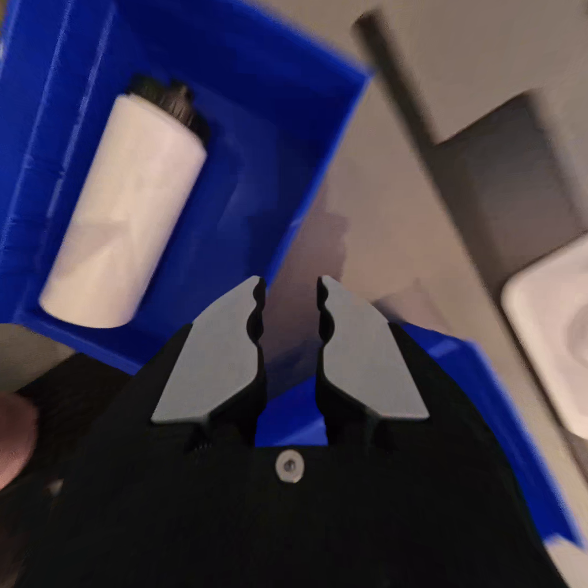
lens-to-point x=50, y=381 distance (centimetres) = 28.0
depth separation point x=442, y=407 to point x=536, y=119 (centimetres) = 17.5
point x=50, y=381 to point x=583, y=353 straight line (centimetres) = 59.8
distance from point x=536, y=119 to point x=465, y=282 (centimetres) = 16.7
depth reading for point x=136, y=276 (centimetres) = 22.8
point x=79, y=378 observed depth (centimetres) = 27.6
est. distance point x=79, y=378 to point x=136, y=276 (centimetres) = 15.5
